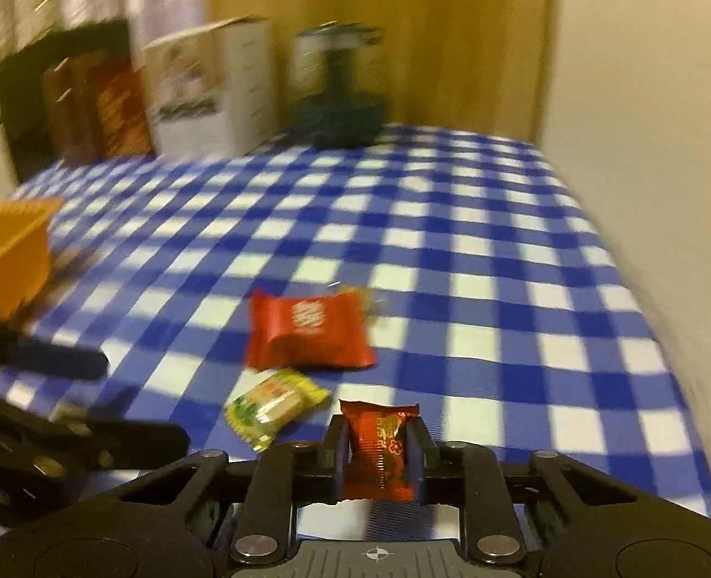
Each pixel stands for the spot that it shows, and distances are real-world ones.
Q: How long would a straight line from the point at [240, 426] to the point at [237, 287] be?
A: I get 122 mm.
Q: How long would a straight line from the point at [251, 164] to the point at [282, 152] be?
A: I get 53 mm.
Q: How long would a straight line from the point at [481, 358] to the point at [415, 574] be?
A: I get 183 mm.
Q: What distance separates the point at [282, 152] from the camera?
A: I'd say 518 mm.
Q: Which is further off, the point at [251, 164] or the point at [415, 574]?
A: The farther one is the point at [251, 164].
